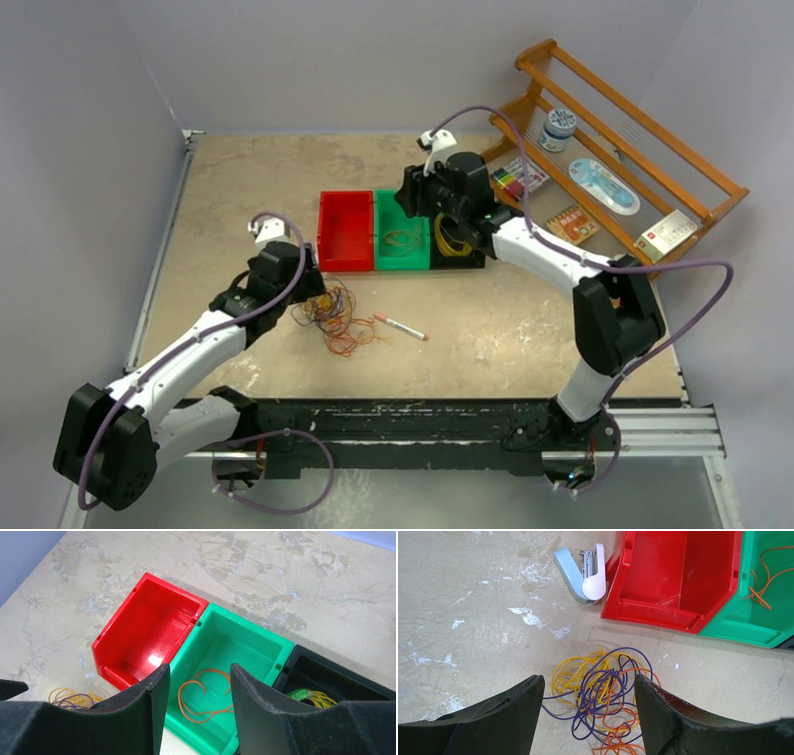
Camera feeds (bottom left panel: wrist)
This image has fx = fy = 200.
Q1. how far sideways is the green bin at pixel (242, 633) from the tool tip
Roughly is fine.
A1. Roughly 6 cm right.

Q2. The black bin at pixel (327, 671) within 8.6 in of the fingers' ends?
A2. yes

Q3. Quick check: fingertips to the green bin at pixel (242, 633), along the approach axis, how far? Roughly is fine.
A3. Close to 11 cm.

